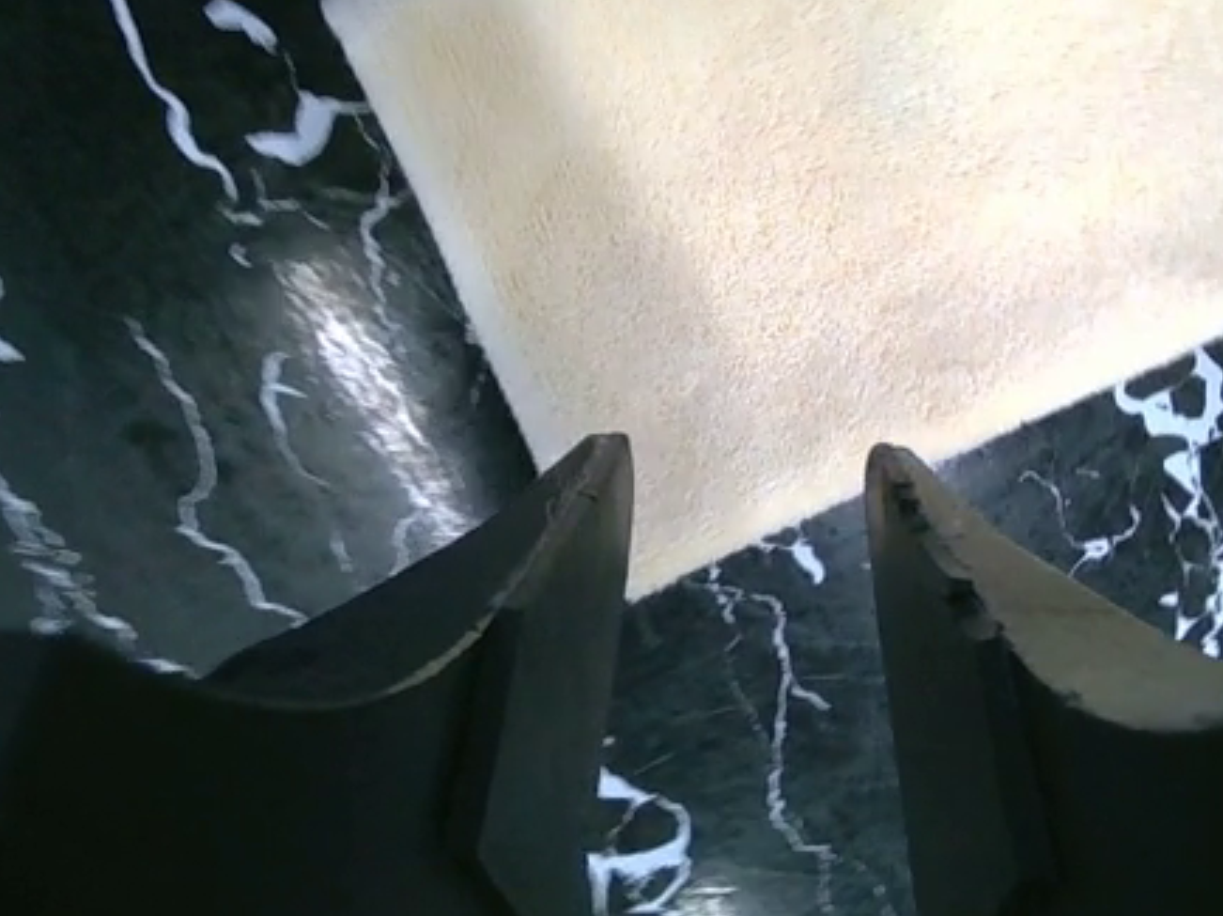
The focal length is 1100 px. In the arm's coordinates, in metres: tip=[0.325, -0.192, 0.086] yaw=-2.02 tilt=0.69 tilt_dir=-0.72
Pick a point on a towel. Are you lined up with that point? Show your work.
Towel: at (956, 85)
Going straight down, the gripper lands at: (691, 389)
Gap right in the picture: about 0.049 m
Gap up in the picture: about 0.053 m
Picture right, in the arm's axes = (cos(yaw), sin(yaw)) = (cos(-2.02), sin(-2.02)) = (-0.434, -0.901)
Picture up, in the arm's axes = (-sin(yaw), cos(yaw)) = (0.901, -0.434)
Move = gap right * picture right + gap up * picture up = 0.049 * (-0.434, -0.901) + 0.053 * (0.901, -0.434) = (0.026, -0.067) m
New position = tip + move = (0.325, -0.192) + (0.026, -0.067) = (0.351, -0.259) m
Distance to move = sqrt(0.026^2 + (-0.067)^2) = 0.072 m
Lined up (within 0.02 m)? 0.072 >= 0.02, so no
